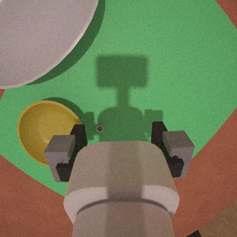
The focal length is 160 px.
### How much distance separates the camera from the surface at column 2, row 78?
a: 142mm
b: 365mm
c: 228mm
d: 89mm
a

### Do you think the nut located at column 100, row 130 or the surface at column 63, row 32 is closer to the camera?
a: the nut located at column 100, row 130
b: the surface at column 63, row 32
b

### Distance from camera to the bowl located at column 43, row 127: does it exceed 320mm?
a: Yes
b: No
b

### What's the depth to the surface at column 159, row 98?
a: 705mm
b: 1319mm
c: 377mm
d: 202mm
d

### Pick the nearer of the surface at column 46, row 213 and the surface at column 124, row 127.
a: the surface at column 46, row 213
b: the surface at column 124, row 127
b

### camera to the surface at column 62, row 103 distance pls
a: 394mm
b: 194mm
b

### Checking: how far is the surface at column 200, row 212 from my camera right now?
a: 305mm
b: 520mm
a

